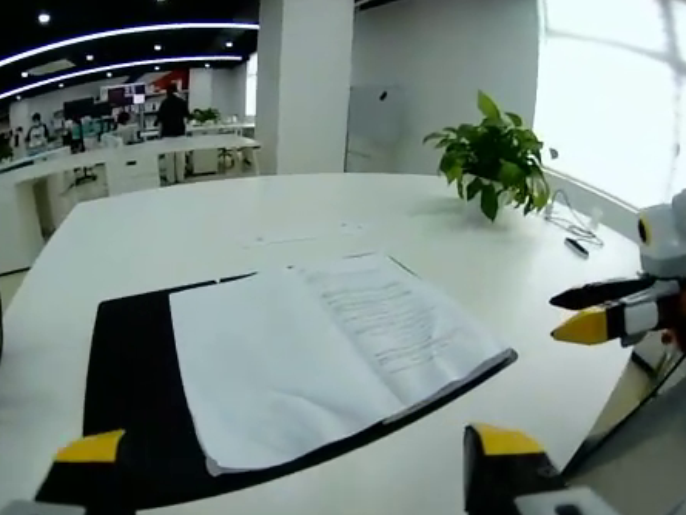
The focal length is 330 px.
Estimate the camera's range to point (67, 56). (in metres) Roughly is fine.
Approx. 3.3 m.
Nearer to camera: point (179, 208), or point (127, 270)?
Point (127, 270).
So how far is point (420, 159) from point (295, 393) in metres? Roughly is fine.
Approx. 3.1 m.
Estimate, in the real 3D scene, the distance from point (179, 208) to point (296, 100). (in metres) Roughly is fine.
Approx. 2.3 m.
